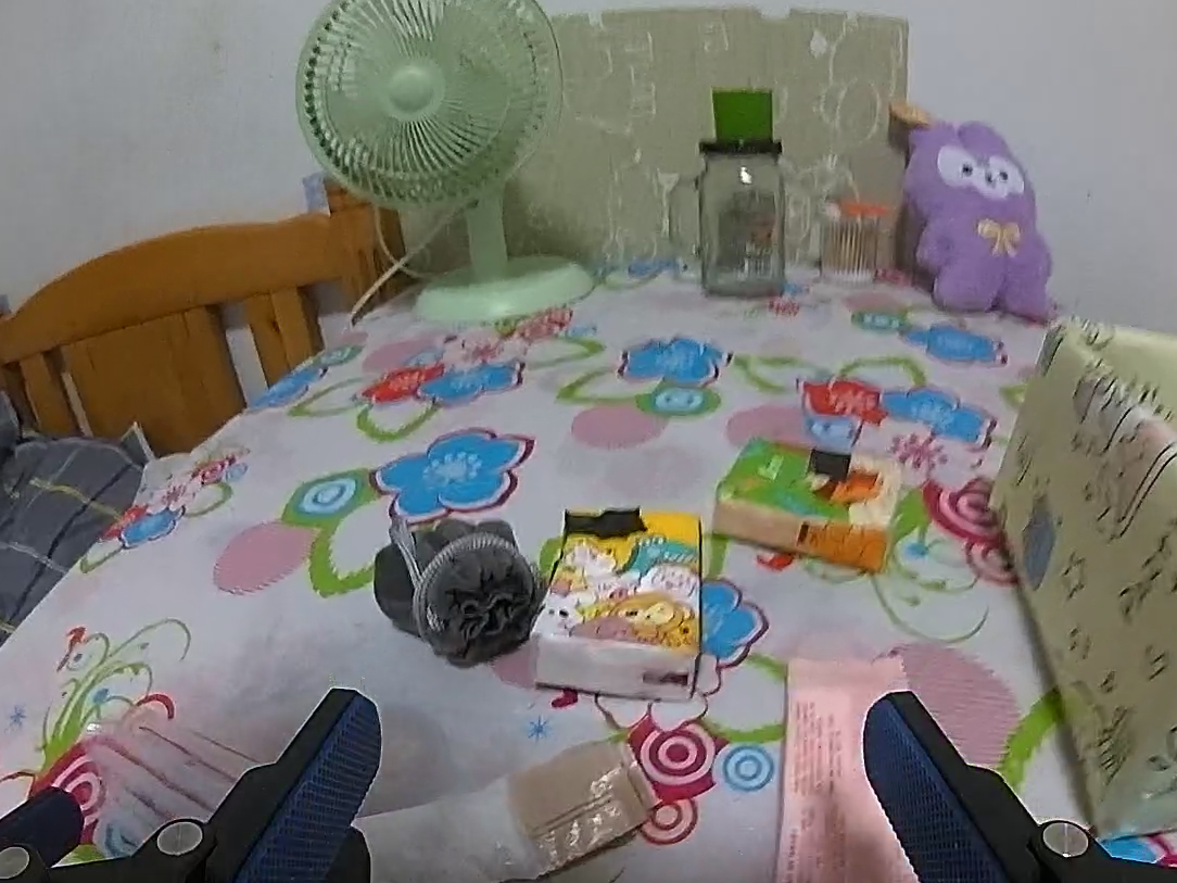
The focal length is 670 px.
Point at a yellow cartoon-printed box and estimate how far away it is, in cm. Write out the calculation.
Position in the image: (616, 628)
Edges: (545, 598), (700, 607)
Size in the image = √((700 − 545)² + (607 − 598)²) = 155 px
Physical size ≈ 5.0 cm
Distance from the camera = focal length × physical size / size in the image = 670 × 5.0 / 155 = 21.6 cm
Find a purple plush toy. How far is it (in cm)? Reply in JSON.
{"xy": [984, 251], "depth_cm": 49.9}
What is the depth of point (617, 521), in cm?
25.1
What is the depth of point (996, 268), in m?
0.50
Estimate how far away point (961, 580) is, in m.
0.24
